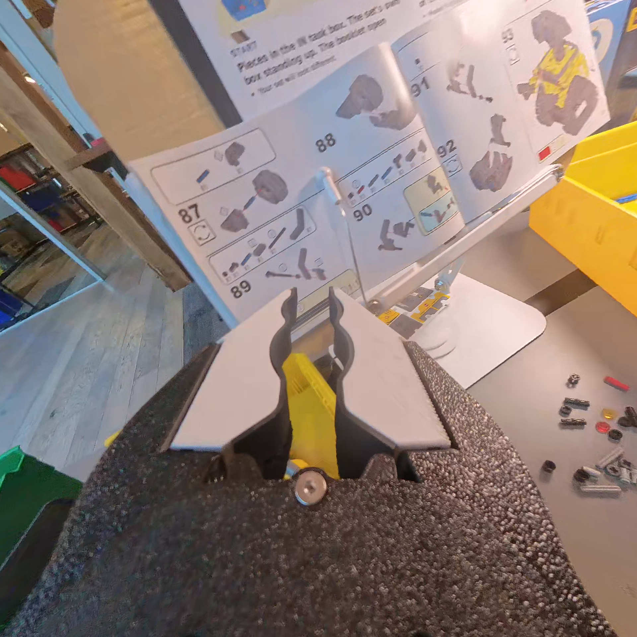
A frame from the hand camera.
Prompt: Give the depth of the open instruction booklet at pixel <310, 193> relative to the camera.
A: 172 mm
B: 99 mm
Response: A: 172 mm

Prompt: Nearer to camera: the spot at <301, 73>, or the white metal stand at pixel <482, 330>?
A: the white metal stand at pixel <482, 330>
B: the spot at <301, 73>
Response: B: the spot at <301, 73>

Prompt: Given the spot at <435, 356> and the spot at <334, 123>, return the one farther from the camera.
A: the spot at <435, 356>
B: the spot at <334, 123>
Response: A: the spot at <435, 356>

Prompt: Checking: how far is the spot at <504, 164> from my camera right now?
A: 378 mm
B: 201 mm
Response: B: 201 mm

